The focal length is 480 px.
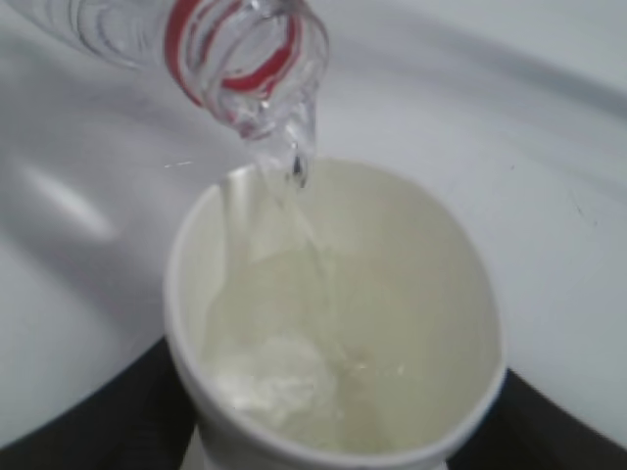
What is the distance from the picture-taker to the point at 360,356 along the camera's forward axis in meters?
0.148

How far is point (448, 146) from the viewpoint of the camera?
0.273 m

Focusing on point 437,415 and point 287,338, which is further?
point 287,338

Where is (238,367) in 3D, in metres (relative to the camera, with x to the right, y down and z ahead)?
(-0.023, 0.044, 0.144)

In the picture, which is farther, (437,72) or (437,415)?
(437,72)

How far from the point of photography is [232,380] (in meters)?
0.142

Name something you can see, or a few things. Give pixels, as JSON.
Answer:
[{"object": "cup", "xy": [334, 312]}]

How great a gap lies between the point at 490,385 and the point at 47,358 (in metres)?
0.144

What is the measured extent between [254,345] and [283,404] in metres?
0.020

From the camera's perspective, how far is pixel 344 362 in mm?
150

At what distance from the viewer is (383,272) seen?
134 mm

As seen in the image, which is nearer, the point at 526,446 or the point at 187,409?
the point at 526,446

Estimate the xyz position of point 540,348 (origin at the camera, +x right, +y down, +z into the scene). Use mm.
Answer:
(95, 54, 206)

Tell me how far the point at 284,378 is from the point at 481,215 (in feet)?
0.475

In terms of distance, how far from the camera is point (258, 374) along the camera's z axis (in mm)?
146

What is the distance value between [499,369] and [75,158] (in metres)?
0.206

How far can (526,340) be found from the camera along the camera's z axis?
0.680 ft

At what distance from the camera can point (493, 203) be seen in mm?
253
